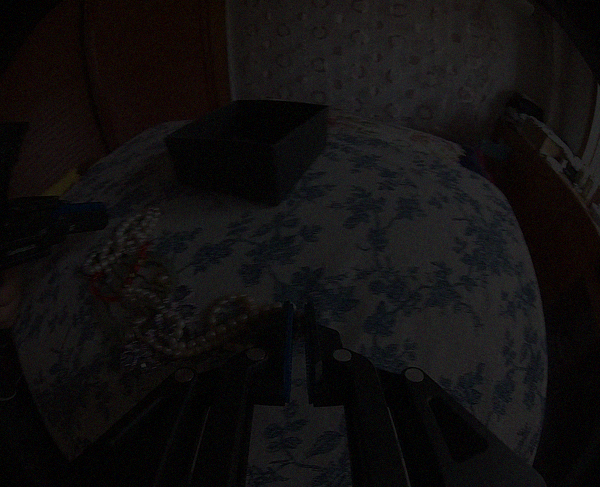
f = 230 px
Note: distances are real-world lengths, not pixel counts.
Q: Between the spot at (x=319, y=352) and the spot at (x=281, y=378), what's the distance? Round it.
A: 2cm
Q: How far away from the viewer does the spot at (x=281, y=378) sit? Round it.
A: 7cm
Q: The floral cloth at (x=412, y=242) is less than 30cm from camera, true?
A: yes
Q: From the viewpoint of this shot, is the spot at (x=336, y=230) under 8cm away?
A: no
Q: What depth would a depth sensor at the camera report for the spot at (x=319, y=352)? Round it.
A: 8cm
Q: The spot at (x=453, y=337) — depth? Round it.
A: 12cm
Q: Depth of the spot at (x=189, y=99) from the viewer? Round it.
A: 94cm
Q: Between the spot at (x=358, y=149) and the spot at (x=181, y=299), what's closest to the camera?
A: the spot at (x=181, y=299)
